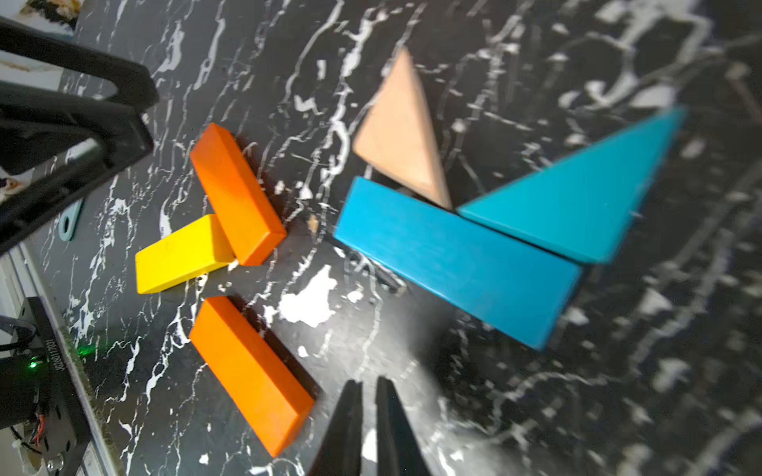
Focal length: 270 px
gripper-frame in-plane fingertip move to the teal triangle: 5.7 cm right and 6.5 cm up
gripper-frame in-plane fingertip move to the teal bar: 3.1 cm right and 3.7 cm up
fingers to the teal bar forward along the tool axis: 2.5 cm
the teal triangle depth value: 7.4 cm
